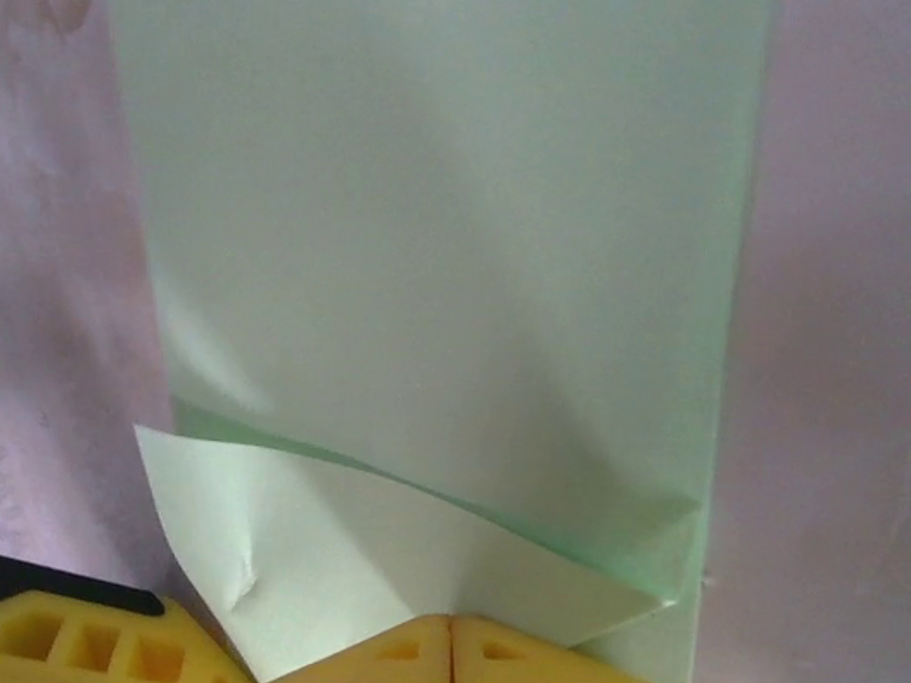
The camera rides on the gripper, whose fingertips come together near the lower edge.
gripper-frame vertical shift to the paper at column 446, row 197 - up: 5.9 cm
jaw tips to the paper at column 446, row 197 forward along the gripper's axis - 1.1 cm
